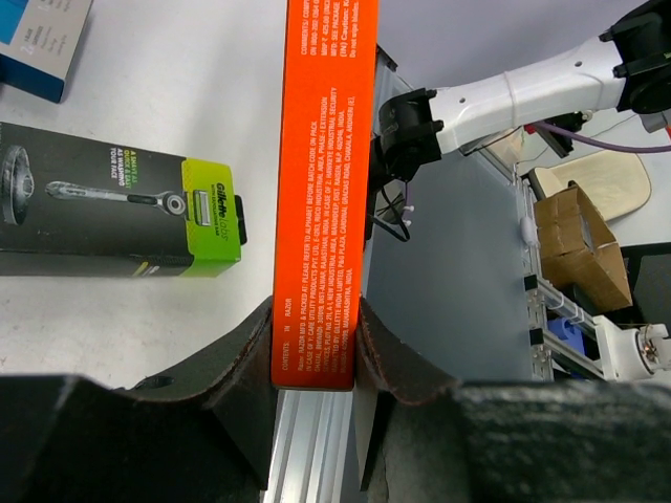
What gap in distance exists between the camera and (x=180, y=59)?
467 millimetres

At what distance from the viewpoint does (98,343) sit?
32.6cm

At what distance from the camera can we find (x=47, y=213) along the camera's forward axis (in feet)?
0.930

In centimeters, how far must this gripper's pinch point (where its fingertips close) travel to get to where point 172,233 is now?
23.0

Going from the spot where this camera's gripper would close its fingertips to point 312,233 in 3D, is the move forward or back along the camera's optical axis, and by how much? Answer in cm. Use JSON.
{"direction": "back", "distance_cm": 3.5}

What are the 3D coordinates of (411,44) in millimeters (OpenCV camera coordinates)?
(142, -384, 743)

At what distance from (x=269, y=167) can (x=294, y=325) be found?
0.411 m

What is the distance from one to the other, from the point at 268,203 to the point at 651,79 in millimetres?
411

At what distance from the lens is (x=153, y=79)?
43.7 centimetres

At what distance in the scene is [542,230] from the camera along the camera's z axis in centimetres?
121.9

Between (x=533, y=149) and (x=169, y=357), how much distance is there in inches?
97.91

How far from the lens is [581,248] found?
3.623 ft

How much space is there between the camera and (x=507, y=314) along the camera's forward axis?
756 mm

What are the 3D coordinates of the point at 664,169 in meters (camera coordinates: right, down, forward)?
(1.826, -0.479, 2.247)

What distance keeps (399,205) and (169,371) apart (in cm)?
58.7

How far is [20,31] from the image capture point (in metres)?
0.333

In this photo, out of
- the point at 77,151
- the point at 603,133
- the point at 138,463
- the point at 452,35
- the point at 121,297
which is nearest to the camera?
the point at 138,463

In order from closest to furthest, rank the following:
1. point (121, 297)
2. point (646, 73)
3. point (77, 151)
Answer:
point (77, 151), point (121, 297), point (646, 73)

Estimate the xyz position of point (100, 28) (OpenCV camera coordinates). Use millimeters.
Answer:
(-237, -232, 415)

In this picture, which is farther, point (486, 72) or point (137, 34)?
point (486, 72)

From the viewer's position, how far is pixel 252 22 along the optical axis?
0.567 m

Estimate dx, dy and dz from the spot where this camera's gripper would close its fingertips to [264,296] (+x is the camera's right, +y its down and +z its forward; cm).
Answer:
(-6.8, 2.5, 29.1)

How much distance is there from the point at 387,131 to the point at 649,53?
0.883ft

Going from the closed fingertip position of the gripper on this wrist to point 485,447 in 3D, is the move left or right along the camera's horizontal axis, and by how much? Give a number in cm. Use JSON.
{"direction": "right", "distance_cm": 1.7}

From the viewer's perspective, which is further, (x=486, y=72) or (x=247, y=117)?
(x=486, y=72)

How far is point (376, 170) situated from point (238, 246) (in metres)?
0.237

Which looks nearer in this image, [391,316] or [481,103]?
[481,103]
